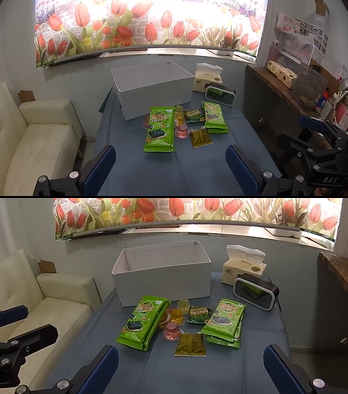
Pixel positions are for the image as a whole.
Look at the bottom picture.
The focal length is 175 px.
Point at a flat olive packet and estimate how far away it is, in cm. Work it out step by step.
Pixel: (191, 344)
Opposite edges: (190, 333), (190, 356)
Size in pixels = 356 - 333 = 23 px
Physical size ≈ 5.3 cm
Depth = focal length × physical size / size in pixels = 175 × 5.3 / 23 = 40.3 cm
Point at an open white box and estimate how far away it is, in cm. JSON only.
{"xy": [164, 276], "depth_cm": 48.8}
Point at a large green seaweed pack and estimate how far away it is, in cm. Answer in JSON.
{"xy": [143, 322], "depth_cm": 40.4}
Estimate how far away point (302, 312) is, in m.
0.817
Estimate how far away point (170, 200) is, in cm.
62.6
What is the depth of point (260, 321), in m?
0.456
